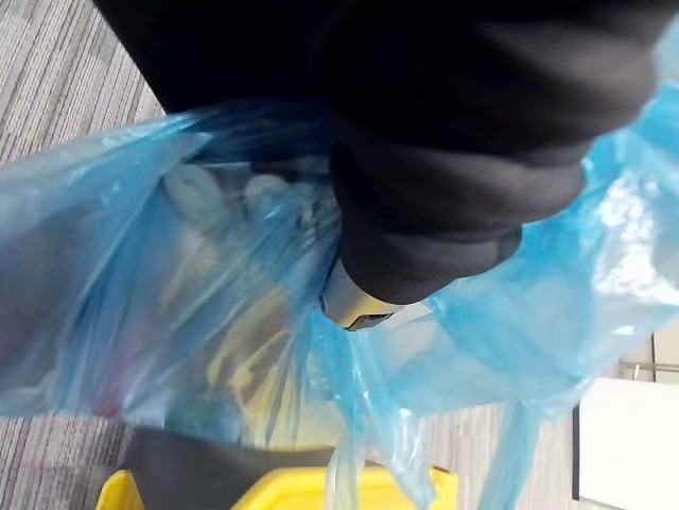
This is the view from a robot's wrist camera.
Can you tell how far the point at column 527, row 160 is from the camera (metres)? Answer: About 0.046 meters.
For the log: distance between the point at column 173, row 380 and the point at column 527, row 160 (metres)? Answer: About 0.154 meters.
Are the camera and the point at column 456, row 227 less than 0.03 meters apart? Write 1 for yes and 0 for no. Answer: 0
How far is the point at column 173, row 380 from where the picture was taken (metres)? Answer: About 0.141 meters.
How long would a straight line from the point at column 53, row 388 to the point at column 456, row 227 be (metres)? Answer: About 0.175 meters.
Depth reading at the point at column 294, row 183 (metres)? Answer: About 0.089 meters.
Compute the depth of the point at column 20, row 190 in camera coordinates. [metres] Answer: About 0.085 meters.
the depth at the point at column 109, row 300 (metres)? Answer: About 0.118 meters.
